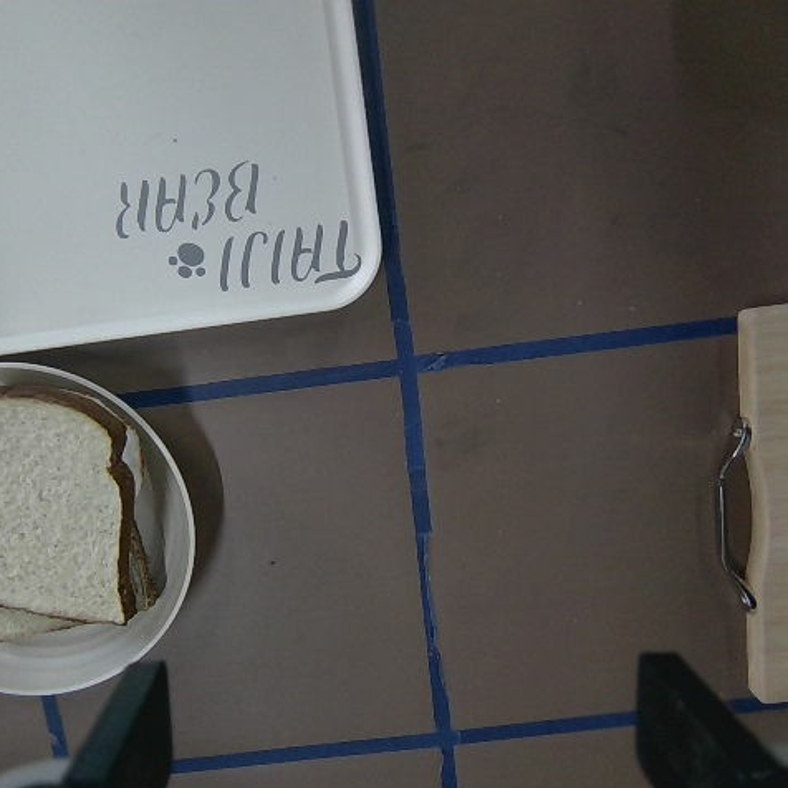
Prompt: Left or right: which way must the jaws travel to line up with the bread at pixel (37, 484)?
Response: From what I can see, left.

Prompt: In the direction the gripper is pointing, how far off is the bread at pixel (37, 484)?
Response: The bread at pixel (37, 484) is 25.3 cm ahead.

